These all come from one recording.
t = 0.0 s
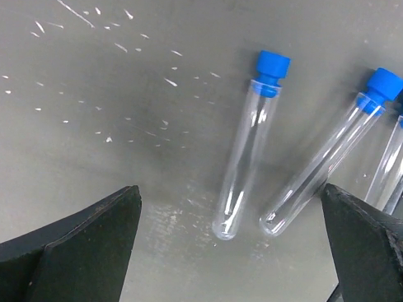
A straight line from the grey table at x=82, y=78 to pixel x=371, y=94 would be 12.5 cm long.
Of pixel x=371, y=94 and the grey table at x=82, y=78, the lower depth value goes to pixel x=371, y=94.
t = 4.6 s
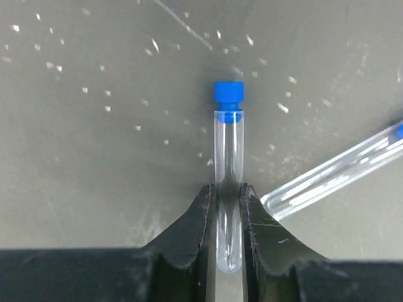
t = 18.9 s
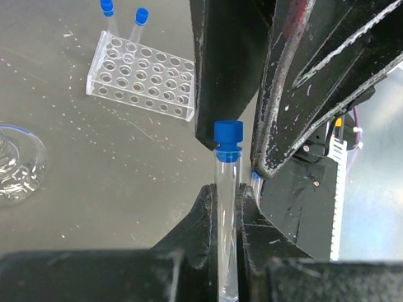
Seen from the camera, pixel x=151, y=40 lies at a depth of 47.3 cm.
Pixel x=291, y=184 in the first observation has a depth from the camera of 14.9 cm.
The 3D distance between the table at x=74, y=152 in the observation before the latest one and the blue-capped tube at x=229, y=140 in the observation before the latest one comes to 7.2 cm.
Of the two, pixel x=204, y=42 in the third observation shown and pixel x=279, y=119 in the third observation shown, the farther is pixel x=204, y=42 in the third observation shown.
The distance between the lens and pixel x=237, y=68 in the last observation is 14.6 cm.
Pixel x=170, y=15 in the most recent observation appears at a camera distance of 50.7 cm.
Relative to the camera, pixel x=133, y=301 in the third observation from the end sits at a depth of 18.4 cm.
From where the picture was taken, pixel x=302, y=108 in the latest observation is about 11.9 cm away.
